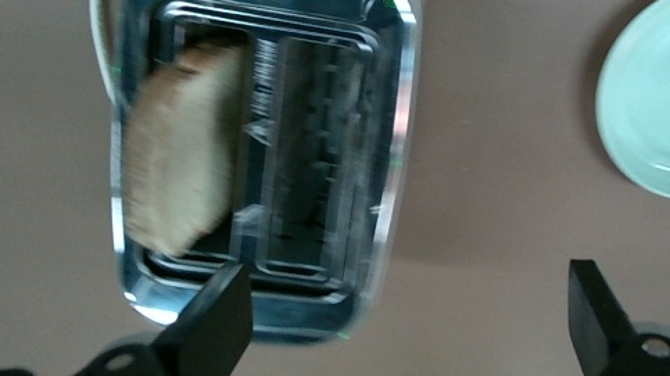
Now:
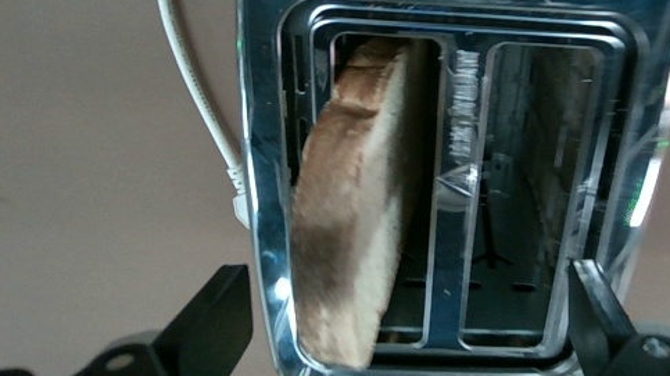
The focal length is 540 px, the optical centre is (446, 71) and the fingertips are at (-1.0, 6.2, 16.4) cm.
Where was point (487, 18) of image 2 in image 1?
[282, 21]
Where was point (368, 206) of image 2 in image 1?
[184, 132]
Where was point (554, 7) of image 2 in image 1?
[321, 17]
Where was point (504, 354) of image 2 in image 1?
[296, 280]
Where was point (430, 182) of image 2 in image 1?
[242, 134]
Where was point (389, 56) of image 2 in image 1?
[226, 45]
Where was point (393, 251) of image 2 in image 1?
[219, 193]
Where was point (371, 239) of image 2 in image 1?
[188, 161]
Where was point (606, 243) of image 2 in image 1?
[367, 194]
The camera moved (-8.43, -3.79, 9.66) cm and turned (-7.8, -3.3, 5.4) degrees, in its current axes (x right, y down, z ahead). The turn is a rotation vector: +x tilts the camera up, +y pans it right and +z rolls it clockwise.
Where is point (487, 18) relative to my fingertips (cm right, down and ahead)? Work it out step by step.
In image 1: (282, 21)
Lens distortion: small
Without the rotation = (282, 21) rotated by (7.8, 3.3, -5.4) degrees = (305, -39)
Parallax in x = 305 - 487 = -182 px
Pixels from centre = 305 - 446 = -141 px
Depth = (focal length * move right - pixels from centre * move ahead) / parallax = (540 * (-8.43) - (-141) * 9.66) / (-182) = (-4552.2 - (-1362.06)) / (-182) = -3190.14 / (-182) = 17.5 cm
Right of the camera = (x - centre x) * depth / focal length = (487 - 446) * 17.5 / 540 = 1.3 cm
Down from the camera = (y - centre y) * depth / focal length = (18 - 71) * 17.5 / 540 = -1.7 cm
Offset = (right, down, depth) - fingertips = (1.3, -1.7, 17.5) - (-1.0, 6.2, 16.4) = (2.3, -7.9, 1.1) cm
Is that point where the fingertips would close? no
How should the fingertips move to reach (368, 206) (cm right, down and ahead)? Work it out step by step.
In image 1: (184, 132)
Lens distortion: small
Without the rotation = (184, 132) rotated by (7.8, 3.3, -5.4) degrees = (227, 80)
Parallax in x = 227 - 368 = -141 px
Pixels from centre = 227 - 446 = -219 px
Depth = (focal length * move right - pixels from centre * move ahead) / parallax = (540 * (-8.43) - (-219) * 9.66) / (-141) = (-4552.2 - (-2115.54)) / (-141) = -2436.66 / (-141) = 17.3 cm
Right of the camera = (x - centre x) * depth / focal length = (368 - 446) * 17.3 / 540 = -2.5 cm
Down from the camera = (y - centre y) * depth / focal length = (206 - 71) * 17.3 / 540 = 4.3 cm
Offset = (right, down, depth) - fingertips = (-2.5, 4.3, 17.3) - (-1.0, 6.2, 16.4) = (-1.5, -1.9, 0.9) cm
Is that point where the fingertips would close? no
